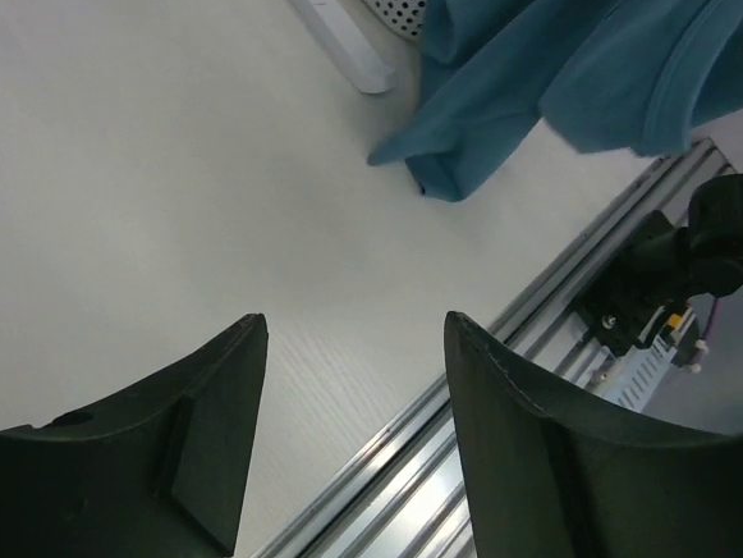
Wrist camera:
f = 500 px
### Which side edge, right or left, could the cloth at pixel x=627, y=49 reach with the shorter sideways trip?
Right.

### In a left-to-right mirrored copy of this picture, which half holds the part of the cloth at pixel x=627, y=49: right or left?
Left.

